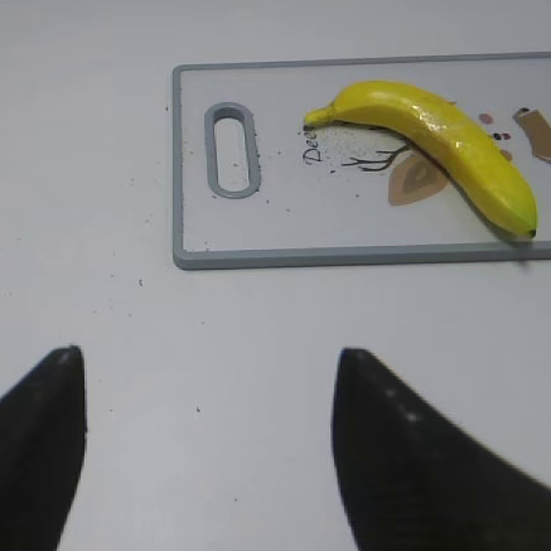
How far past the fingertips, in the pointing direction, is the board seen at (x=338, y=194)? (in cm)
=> Approx. 33.7 cm
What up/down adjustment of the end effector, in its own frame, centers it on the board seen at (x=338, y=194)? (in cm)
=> Down 6.4 cm
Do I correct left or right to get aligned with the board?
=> Right
